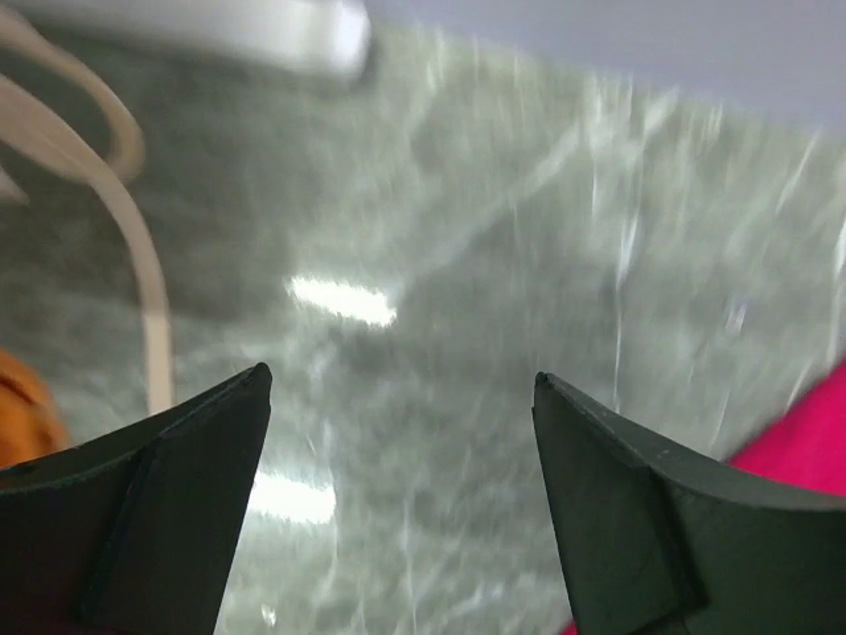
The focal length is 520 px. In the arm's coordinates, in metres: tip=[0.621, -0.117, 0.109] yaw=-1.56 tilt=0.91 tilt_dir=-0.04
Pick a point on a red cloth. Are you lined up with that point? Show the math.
Red cloth: at (800, 450)
Going straight down, the gripper lands at: (398, 365)
Error right in the picture ≈ 0.184 m
Error up in the picture ≈ -0.037 m
Picture right, in the arm's axes = (cos(yaw), sin(yaw)) = (cos(-1.56), sin(-1.56)) = (0.011, -1.000)
Picture up, in the arm's axes = (-sin(yaw), cos(yaw)) = (1.000, 0.011)
Move = error right × picture right + error up × picture up = 0.184 × (0.011, -1.000) + (-0.037) × (1.000, 0.011) = (-0.035, -0.184) m
Target = tip + move = (0.621, -0.117) + (-0.035, -0.184) = (0.586, -0.301) m
Length of the move = √((-0.035)² + (-0.184)²) = 0.187 m
Lined up (within 0.02 m)? 0.187 ≥ 0.02, so no
